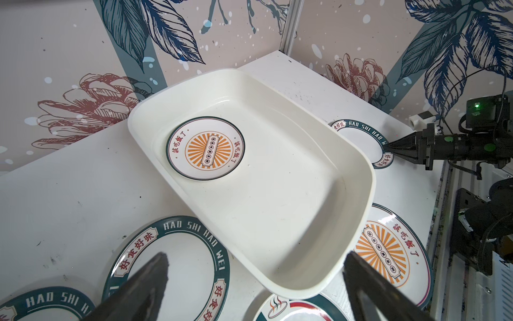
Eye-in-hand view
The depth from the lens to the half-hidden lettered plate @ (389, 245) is 36.9 cm.
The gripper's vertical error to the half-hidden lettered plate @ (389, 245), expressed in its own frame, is 23.0 cm down.
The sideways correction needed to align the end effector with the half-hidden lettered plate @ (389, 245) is 27.7 cm to the right.
